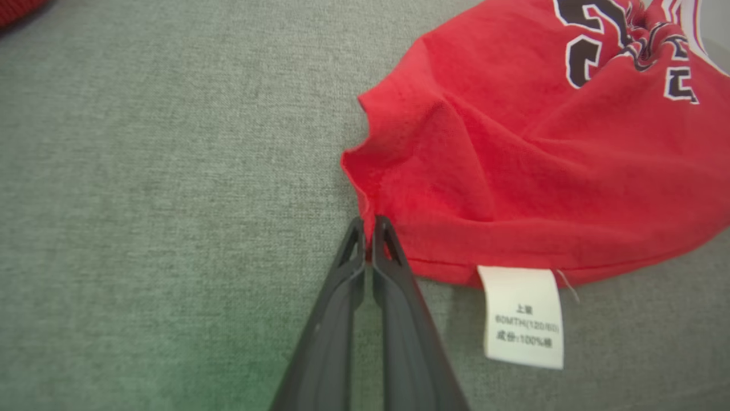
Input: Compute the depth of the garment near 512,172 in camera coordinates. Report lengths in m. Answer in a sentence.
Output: In this image, the depth of the garment near 512,172 is roughly 0.115 m.
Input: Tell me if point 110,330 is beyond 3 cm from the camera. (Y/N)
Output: Y.
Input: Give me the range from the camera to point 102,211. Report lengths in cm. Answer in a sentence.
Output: Point 102,211 sits 8.8 cm from the camera.
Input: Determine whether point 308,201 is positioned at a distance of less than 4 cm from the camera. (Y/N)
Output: N.
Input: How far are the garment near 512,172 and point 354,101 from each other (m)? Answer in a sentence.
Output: distance from the garment near 512,172 to point 354,101 is roughly 0.074 m
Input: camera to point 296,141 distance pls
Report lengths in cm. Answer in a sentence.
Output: The distance between the lens and point 296,141 is 11.0 cm.
